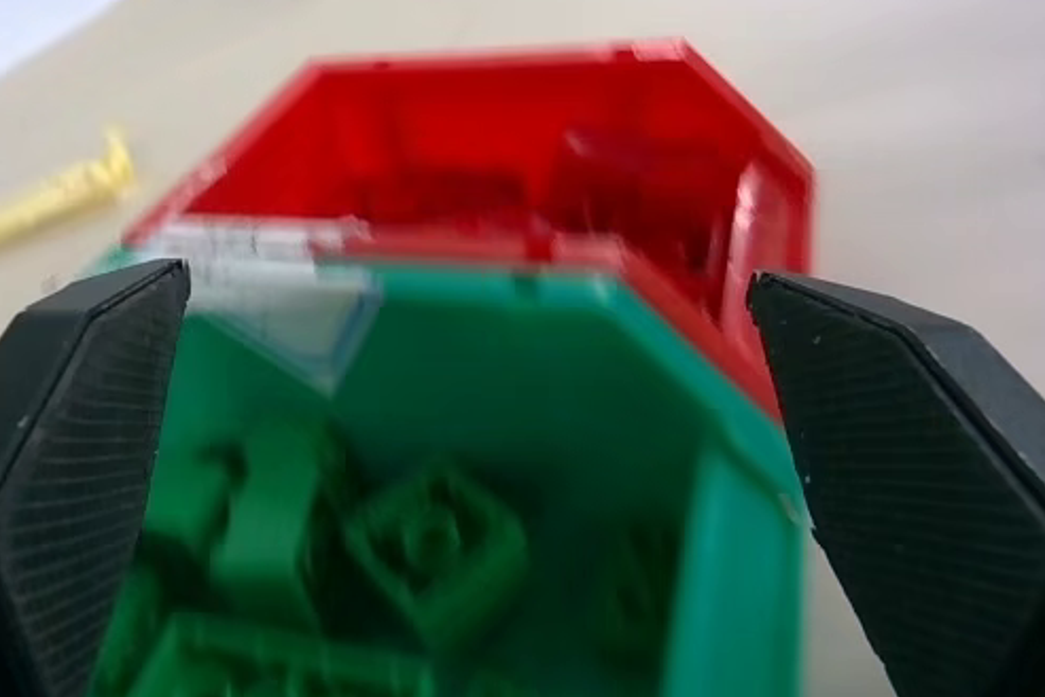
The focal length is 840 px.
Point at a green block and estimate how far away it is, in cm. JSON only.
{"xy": [439, 545], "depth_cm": 19.2}
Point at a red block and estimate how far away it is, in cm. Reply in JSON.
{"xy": [622, 159], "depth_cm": 28.6}
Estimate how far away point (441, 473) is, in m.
0.203
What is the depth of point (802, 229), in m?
0.258
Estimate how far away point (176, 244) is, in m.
0.229
